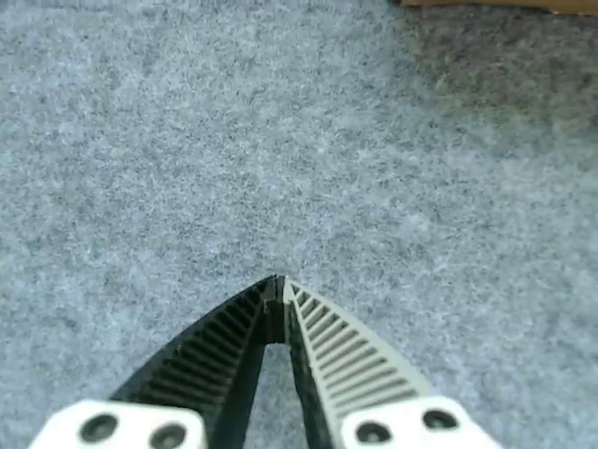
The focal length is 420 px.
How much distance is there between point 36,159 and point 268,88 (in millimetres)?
77

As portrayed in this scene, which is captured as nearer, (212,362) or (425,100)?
(212,362)

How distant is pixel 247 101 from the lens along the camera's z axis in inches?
5.20

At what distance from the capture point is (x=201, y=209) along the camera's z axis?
0.427ft

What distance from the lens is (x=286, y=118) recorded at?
0.430 feet

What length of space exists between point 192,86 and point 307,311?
7.9 cm

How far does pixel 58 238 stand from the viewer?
132mm

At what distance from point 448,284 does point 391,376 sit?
0.049m

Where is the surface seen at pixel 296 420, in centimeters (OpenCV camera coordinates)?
(0.1, 5.7, 12.1)

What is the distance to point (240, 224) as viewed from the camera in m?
0.129

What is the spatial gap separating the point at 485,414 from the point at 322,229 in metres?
0.069

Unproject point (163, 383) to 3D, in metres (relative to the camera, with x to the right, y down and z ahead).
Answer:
(-0.025, 0.032, 0.084)

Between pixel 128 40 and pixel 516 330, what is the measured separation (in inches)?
5.80

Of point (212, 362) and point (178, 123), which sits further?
point (178, 123)

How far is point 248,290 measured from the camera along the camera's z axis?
0.115 metres

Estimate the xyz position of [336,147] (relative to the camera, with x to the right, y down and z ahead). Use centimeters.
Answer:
(1.4, -2.2, 12.9)

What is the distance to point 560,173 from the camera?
0.125 metres

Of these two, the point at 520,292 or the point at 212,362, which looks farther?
the point at 520,292

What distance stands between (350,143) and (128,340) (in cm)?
9.0

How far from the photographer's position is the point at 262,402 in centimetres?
12.3

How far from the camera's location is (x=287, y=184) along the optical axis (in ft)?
0.424
